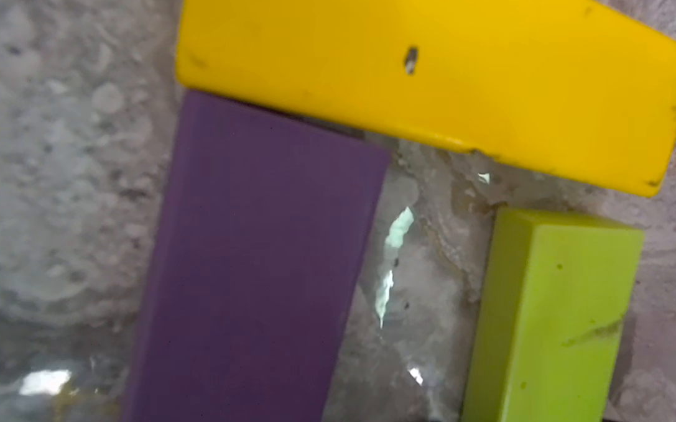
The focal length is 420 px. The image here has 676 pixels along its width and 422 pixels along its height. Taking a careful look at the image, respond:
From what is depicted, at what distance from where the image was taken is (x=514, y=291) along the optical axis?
0.078 m

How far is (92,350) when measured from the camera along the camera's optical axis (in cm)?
7.8

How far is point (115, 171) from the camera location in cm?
7.3

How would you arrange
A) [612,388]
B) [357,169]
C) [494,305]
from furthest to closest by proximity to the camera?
[612,388]
[494,305]
[357,169]

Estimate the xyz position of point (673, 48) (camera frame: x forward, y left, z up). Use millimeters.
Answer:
(69, -65, 30)

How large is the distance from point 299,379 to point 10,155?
51mm

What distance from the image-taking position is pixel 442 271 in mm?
87

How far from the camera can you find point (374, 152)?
0.064m

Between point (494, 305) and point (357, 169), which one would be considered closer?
point (357, 169)

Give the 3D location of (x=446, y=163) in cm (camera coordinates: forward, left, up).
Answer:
(8.2, -2.2, 0.9)

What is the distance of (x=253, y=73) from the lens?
5.8cm

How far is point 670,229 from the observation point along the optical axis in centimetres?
9.9

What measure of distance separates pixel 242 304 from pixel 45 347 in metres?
0.034

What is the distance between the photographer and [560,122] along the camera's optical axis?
6.8 cm

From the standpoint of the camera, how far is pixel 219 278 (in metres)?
0.064

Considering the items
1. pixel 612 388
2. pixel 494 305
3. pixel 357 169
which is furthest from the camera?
pixel 612 388

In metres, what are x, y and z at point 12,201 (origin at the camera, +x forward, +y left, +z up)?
(0.071, 0.045, 0.001)

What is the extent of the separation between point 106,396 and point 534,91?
0.087 metres

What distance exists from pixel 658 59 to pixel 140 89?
0.090 metres

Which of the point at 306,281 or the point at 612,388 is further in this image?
the point at 612,388

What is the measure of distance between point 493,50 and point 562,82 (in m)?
0.015

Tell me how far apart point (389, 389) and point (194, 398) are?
41 millimetres

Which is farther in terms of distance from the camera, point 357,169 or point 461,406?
point 461,406
